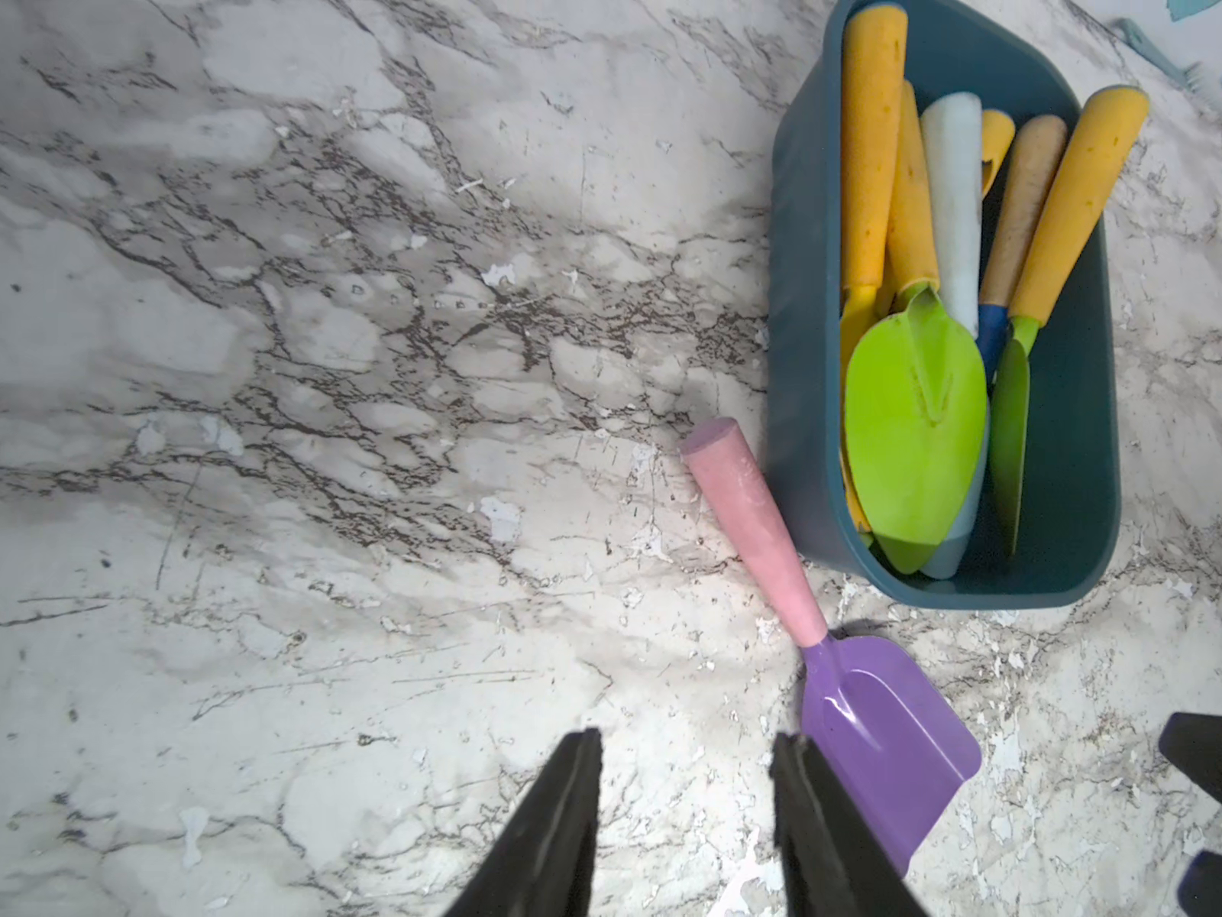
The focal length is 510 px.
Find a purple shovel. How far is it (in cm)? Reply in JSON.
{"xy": [900, 750], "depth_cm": 23.3}
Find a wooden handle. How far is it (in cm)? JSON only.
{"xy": [1042, 135], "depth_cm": 24.9}
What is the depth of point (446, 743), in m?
0.182
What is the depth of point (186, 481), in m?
0.162
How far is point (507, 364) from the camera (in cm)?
20.1
